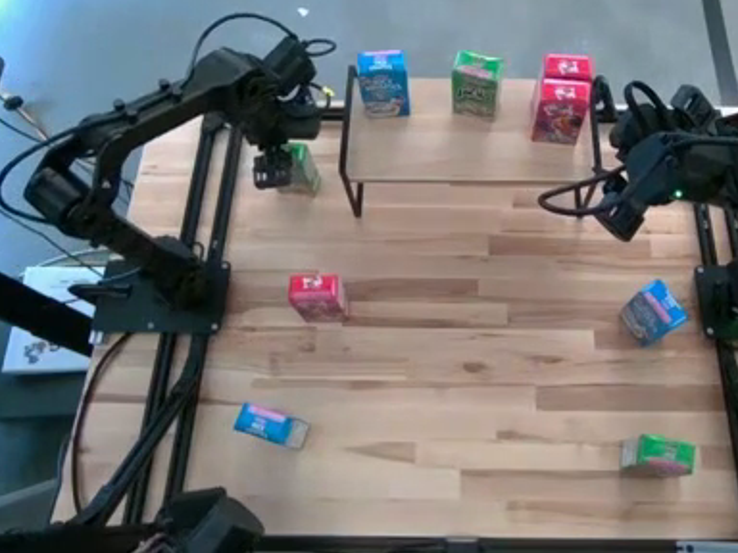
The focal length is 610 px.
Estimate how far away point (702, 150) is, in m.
0.512
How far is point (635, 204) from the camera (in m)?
0.654
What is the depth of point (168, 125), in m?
0.740
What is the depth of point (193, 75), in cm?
77.2
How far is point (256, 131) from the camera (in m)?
0.909
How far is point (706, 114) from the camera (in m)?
0.670
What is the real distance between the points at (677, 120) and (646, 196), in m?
0.090
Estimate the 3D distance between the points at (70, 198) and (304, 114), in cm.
36.5
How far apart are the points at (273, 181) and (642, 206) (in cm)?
55.1
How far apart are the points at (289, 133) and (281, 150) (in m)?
0.039
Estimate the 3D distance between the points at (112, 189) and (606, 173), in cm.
56.4
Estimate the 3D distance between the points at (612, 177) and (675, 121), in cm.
9.2
